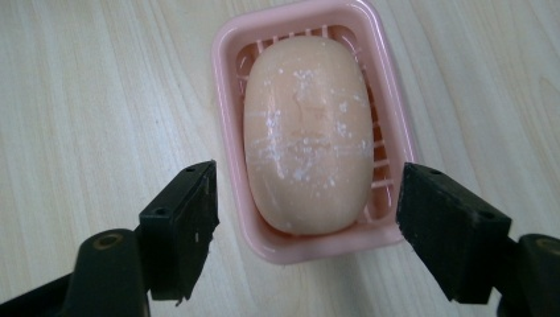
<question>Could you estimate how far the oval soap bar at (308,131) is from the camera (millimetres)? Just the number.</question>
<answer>121</answer>
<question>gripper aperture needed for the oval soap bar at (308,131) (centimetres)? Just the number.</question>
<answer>5.6</answer>
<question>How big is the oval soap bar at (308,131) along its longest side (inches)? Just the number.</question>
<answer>3.5</answer>
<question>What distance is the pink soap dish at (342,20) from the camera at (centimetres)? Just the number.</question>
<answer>14.3</answer>
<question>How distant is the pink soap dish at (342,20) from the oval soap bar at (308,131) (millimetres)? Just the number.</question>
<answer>65</answer>
